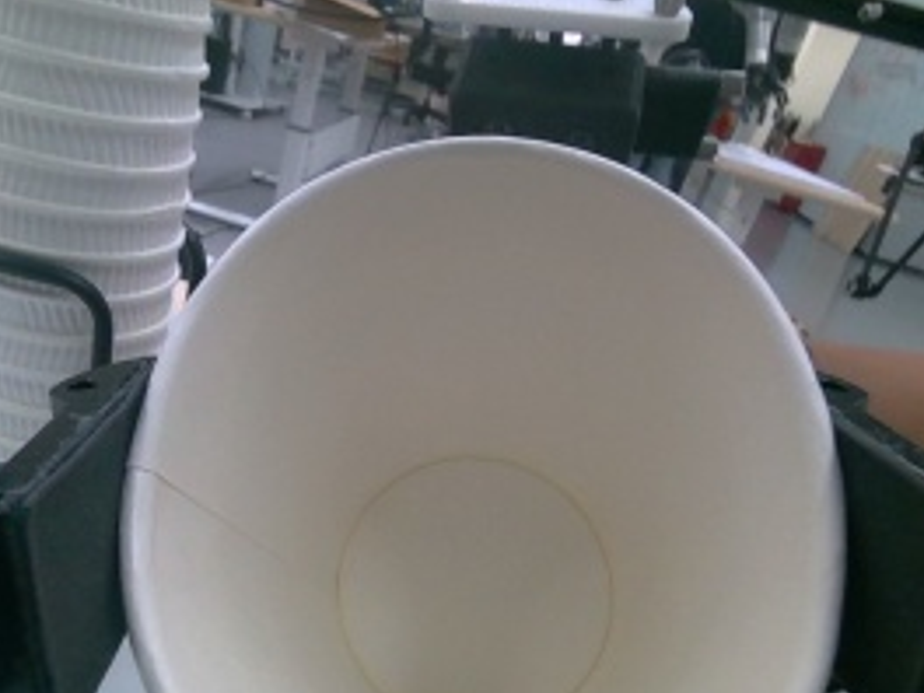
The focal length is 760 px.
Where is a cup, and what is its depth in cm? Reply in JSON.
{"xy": [477, 411], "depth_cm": 10.6}
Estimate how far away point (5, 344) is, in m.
0.252
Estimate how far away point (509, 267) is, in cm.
9.9
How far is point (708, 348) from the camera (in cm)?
9.2
